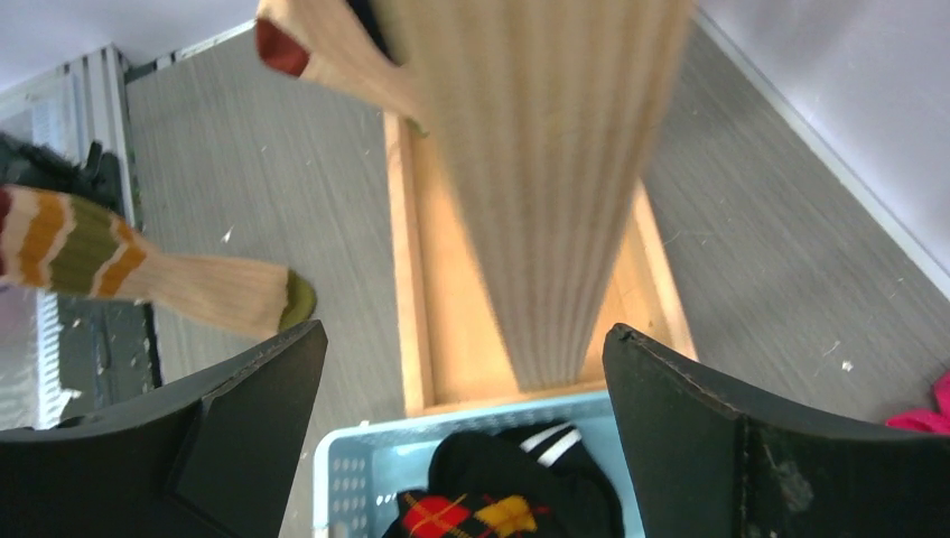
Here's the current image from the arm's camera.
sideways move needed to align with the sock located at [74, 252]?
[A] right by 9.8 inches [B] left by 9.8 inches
B
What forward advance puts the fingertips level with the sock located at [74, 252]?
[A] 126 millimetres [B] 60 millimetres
A
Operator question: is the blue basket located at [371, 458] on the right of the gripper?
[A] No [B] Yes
A
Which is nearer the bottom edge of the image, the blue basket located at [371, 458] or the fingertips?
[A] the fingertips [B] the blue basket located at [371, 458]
B
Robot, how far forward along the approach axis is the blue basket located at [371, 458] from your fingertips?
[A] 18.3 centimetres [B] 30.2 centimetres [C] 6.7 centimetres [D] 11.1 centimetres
C
